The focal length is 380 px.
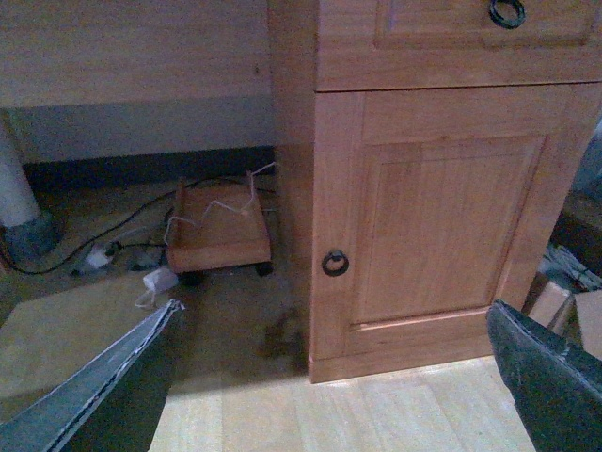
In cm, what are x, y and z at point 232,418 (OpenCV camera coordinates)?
(-12.0, 32.8, 65.0)

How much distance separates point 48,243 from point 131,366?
1.152 m

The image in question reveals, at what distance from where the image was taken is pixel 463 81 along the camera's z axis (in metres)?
0.433

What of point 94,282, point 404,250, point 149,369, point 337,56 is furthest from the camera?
point 94,282

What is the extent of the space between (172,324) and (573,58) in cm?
56.0

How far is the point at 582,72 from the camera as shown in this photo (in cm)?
46.0

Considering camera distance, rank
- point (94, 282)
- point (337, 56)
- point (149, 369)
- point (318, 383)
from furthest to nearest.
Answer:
1. point (94, 282)
2. point (318, 383)
3. point (337, 56)
4. point (149, 369)

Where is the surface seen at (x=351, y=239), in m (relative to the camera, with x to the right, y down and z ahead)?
(0.071, 0.013, 0.534)

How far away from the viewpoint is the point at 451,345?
0.706 meters

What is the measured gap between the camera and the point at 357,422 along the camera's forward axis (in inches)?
24.97

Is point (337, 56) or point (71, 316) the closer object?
point (337, 56)

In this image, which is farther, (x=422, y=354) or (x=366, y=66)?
(x=422, y=354)

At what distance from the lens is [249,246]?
887 millimetres

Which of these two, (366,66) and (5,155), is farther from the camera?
(5,155)

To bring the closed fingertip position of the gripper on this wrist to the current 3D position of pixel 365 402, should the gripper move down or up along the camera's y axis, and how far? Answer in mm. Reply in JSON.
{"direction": "down", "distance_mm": 284}

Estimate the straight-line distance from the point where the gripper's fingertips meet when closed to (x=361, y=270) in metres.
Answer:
0.474

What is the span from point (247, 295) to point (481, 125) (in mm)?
641

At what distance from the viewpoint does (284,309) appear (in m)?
0.878

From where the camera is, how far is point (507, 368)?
0.091m

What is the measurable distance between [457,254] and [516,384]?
53.4cm

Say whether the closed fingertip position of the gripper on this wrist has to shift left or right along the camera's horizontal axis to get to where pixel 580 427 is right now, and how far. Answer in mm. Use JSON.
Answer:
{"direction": "right", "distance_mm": 46}

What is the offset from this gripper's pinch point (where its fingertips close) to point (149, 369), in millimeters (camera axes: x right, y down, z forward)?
(-41, 8, -19)

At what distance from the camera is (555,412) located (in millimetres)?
77

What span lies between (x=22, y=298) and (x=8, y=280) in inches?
3.50

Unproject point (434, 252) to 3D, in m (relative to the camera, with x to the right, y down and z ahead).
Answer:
(0.204, 0.034, 0.574)

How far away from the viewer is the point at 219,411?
659mm

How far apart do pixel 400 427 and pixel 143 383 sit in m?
0.665
